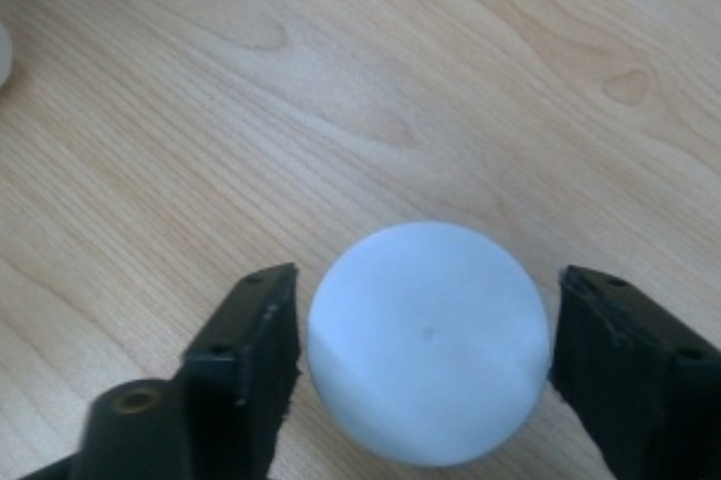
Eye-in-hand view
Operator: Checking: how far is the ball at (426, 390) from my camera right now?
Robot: Approx. 71mm
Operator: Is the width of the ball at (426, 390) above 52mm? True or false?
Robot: False
